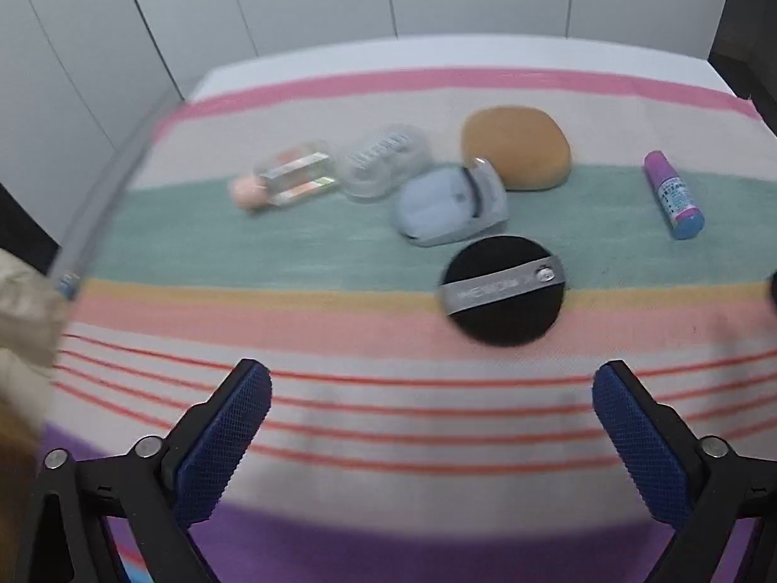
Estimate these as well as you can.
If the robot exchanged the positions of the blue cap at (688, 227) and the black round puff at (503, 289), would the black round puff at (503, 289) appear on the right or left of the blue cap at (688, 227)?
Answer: Right
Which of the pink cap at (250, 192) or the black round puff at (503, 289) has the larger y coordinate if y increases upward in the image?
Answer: The pink cap
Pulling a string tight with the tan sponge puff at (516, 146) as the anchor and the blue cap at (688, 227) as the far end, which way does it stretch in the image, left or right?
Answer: Right
